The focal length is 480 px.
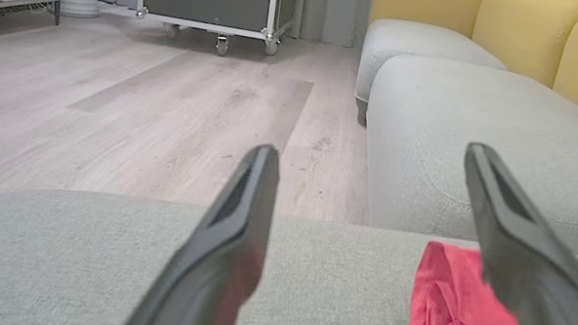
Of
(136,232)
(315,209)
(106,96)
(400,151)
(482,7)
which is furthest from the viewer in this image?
(482,7)

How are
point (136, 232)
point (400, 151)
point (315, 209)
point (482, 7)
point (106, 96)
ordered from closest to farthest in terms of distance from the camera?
point (136, 232) → point (400, 151) → point (315, 209) → point (106, 96) → point (482, 7)

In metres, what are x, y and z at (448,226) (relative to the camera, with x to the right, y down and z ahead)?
(0.205, 0.084, 0.601)

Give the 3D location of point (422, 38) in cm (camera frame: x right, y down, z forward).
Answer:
(56.9, -53.3, 196.3)

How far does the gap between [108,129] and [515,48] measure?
157.6cm

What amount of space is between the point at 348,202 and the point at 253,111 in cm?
70.4

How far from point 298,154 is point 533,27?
1071 mm

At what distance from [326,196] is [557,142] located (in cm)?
65.3

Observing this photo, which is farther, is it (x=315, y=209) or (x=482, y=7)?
(x=482, y=7)

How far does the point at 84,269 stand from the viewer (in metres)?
0.345

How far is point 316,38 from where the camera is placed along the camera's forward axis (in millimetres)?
3600

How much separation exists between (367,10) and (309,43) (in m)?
0.527

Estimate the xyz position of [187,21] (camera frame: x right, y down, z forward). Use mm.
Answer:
(-528, -748, 2589)

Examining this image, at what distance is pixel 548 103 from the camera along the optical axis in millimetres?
1078

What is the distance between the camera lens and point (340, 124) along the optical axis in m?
1.859

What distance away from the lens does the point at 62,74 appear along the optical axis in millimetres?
1972

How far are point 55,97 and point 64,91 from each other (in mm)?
76

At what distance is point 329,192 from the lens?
1328 millimetres

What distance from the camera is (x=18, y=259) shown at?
35.1 centimetres

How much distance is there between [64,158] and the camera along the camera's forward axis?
1323mm

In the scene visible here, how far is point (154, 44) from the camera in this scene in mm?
2673

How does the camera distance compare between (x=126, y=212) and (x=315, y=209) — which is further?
(x=315, y=209)

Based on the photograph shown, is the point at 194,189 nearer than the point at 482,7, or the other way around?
the point at 194,189
